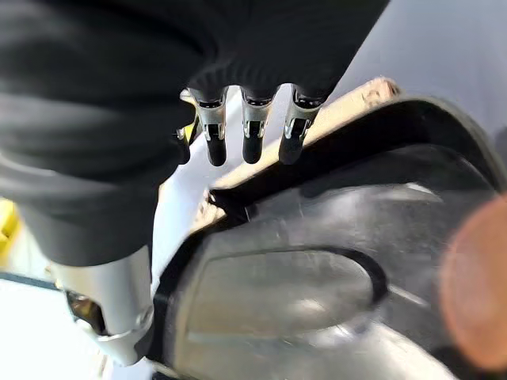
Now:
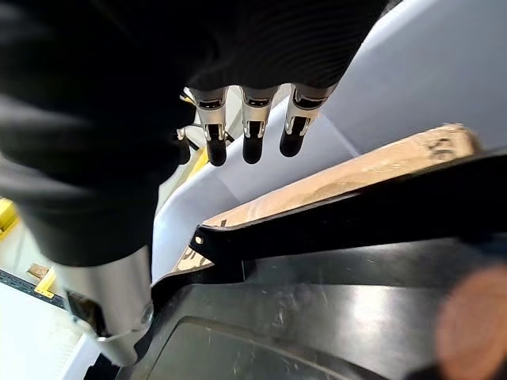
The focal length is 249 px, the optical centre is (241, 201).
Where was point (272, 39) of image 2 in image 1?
on the gripper
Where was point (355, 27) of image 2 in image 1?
on the gripper
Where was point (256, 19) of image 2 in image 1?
on the gripper
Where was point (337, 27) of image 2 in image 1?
on the gripper
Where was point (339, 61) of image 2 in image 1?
on the gripper
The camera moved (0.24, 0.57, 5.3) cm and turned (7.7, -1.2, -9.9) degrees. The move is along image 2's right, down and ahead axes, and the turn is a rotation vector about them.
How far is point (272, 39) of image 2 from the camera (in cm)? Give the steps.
Same point in image 1: it moves with the camera, so can't triangulate
Estimated depth ≈ 6.3 cm
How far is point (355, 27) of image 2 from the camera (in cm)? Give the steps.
Same point in image 1: it moves with the camera, so can't triangulate
Estimated depth ≈ 6.4 cm
